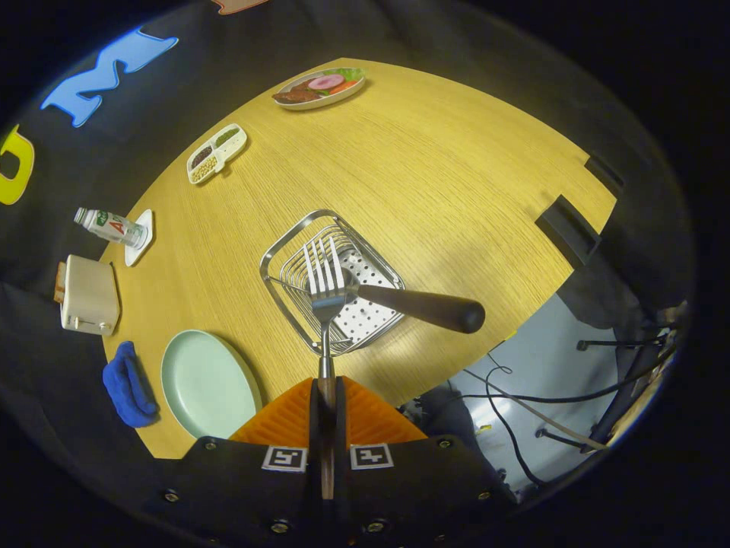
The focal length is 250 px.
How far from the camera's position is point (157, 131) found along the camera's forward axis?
347mm

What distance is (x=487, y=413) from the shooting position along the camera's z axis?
2.404 ft

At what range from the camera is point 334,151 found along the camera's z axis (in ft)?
1.07

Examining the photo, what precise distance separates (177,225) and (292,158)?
28.3 centimetres

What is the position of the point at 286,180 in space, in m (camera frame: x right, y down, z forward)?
(-0.114, -0.163, 0.333)

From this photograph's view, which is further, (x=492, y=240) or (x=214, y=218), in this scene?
(x=214, y=218)

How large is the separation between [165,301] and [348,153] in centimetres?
42.3

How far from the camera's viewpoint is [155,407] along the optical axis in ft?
0.84

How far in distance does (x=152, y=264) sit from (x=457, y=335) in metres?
0.56

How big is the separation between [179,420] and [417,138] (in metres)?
0.60

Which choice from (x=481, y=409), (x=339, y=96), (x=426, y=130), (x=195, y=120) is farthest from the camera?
(x=481, y=409)

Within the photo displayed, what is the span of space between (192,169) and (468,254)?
1.926ft

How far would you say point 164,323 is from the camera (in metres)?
0.31

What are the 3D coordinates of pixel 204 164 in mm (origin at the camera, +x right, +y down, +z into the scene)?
(-337, -282, 397)

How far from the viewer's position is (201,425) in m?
0.23

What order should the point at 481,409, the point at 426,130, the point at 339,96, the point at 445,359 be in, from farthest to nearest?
the point at 481,409
the point at 339,96
the point at 426,130
the point at 445,359

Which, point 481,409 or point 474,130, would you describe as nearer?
point 474,130

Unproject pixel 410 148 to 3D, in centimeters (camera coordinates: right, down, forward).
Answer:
(7.0, -20.0, 29.6)

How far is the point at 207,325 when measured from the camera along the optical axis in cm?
28.9

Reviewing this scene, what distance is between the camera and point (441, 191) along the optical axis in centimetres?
26.6

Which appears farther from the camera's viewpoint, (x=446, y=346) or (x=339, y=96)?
(x=339, y=96)

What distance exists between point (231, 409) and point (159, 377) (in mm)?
194

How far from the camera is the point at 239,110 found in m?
0.48
